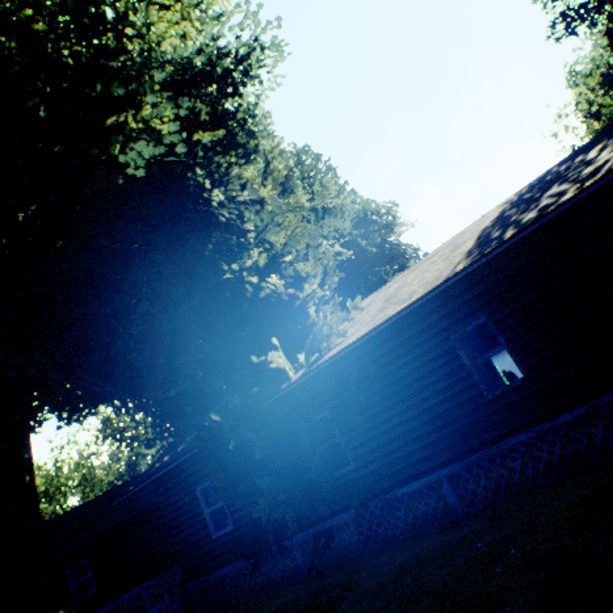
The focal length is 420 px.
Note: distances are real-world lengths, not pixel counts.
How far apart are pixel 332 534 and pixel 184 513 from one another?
234 inches

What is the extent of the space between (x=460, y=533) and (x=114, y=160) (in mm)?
11740

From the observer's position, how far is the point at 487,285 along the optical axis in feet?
29.9

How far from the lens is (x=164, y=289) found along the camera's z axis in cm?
1292

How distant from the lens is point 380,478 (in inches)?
428

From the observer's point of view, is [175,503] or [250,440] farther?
[175,503]

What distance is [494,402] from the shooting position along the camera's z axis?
30.1 ft

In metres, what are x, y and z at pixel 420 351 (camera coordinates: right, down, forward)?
(2.78, 1.05, 10.10)

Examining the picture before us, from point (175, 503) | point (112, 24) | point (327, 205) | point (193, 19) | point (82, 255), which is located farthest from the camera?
point (327, 205)

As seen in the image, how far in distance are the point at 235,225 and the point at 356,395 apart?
20.0 feet

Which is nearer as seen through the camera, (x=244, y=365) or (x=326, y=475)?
(x=326, y=475)

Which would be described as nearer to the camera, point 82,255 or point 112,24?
point 112,24

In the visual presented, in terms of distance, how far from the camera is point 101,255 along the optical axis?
14.2 metres

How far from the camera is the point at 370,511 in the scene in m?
11.2

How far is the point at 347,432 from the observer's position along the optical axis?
37.4 feet

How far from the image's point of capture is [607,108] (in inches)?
1493

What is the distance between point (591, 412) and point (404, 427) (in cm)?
405

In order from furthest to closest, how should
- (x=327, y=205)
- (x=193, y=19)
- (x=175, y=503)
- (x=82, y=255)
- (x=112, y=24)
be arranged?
1. (x=327, y=205)
2. (x=175, y=503)
3. (x=82, y=255)
4. (x=193, y=19)
5. (x=112, y=24)

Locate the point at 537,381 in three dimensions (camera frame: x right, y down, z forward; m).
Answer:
(4.88, 1.56, 8.64)

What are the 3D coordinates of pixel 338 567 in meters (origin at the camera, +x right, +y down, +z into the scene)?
(0.87, 6.70, 11.57)

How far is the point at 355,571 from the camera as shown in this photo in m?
10.5

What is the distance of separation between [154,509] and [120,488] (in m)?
5.11

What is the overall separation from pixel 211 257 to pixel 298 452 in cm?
564
